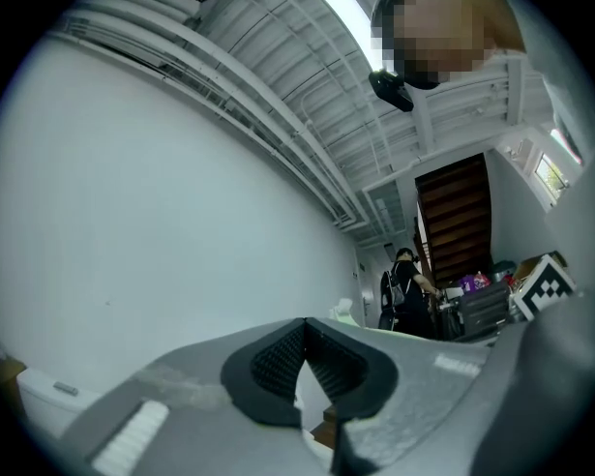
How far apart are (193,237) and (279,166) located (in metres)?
1.277

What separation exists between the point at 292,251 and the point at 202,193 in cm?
82.9

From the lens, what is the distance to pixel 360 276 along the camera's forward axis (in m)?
2.537

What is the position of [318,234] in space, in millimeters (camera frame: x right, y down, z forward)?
(262, -42, 1780)

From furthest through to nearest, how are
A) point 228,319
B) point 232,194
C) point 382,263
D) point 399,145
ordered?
point 382,263 → point 399,145 → point 232,194 → point 228,319

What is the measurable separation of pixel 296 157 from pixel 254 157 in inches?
23.89

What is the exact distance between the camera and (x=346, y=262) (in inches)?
87.00

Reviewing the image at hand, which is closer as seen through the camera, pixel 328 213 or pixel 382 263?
pixel 328 213

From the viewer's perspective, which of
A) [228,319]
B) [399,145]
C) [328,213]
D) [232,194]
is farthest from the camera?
[328,213]

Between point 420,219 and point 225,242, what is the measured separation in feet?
10.095

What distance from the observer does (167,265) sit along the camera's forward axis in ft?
1.728

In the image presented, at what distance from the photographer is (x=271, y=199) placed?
1289 millimetres

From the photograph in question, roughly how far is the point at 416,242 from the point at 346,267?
6.684 ft

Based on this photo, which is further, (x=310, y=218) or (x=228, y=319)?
(x=310, y=218)

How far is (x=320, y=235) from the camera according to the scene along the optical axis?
71.39 inches

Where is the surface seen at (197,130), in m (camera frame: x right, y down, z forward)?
(-0.758, -0.828, 0.846)

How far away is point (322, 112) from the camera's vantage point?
124.7 centimetres

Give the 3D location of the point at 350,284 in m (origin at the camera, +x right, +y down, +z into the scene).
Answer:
(0.799, 0.704, 2.054)

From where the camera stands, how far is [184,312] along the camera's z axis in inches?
20.08

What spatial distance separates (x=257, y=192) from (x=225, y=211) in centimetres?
38.9

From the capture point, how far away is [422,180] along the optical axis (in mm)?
1594

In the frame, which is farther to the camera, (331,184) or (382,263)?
(382,263)

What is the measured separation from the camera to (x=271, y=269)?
1013 mm
